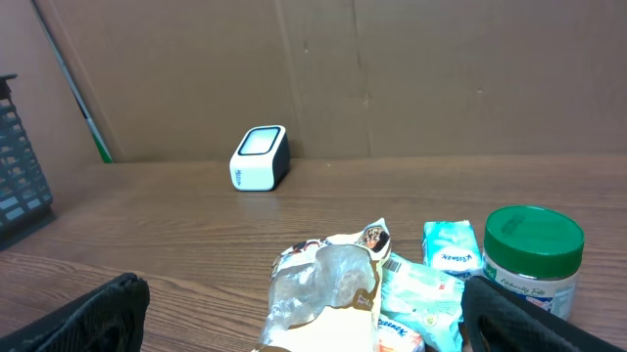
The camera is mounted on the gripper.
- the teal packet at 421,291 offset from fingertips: right: 0.101 m, then down: 0.147 m, then forward: 0.148 m
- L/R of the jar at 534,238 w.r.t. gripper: right
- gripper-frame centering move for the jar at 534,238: right: 0.171 m, then down: 0.074 m
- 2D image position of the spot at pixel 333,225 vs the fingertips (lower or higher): higher
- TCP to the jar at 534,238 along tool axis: 0.129 m
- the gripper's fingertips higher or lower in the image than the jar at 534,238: lower
